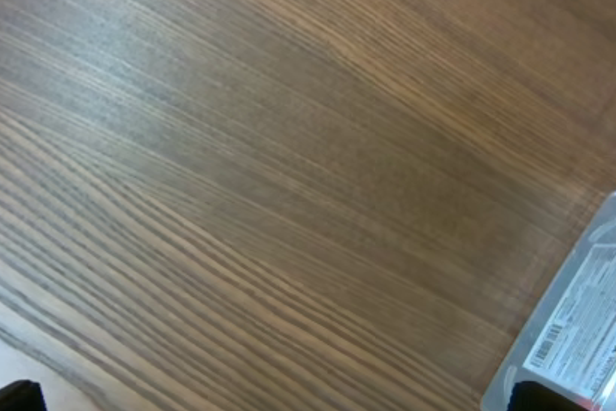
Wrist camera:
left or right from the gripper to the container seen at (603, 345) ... Right.
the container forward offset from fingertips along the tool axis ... 10.9 cm.
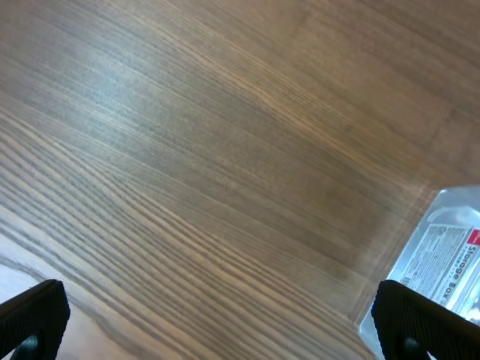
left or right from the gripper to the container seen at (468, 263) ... Right.
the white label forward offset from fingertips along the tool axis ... 12.4 cm.
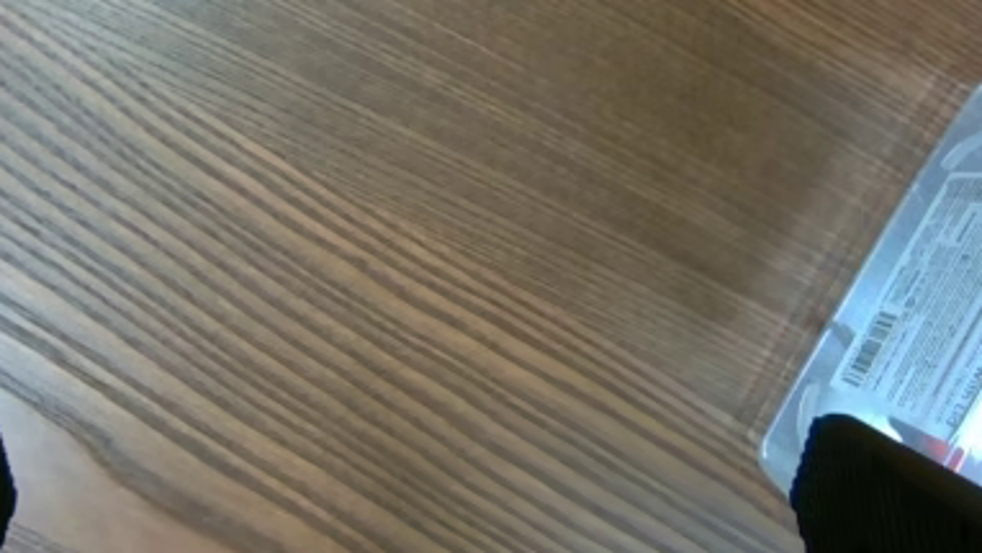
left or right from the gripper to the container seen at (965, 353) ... Right.
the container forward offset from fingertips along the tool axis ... 10.8 cm.
